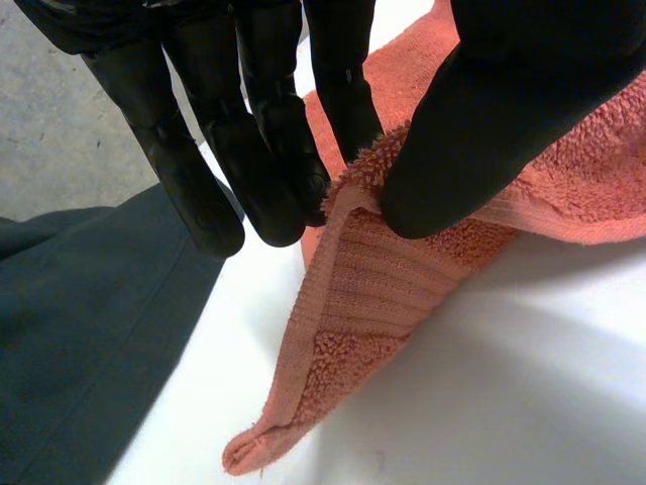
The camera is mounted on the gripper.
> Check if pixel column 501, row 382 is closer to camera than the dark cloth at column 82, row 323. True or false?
True.
